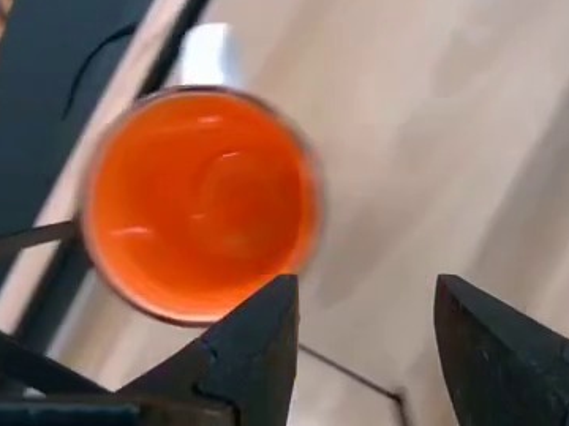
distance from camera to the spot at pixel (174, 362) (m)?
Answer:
Looks like 0.070 m.
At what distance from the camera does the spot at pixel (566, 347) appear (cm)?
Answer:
Approximately 7.0 cm.
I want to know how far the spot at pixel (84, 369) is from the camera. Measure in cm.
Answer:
Approximately 34.7 cm.
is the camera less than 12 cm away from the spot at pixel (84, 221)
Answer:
No.
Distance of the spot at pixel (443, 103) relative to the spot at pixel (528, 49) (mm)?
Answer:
They're about 55 mm apart.
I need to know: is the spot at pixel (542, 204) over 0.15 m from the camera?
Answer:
Yes.
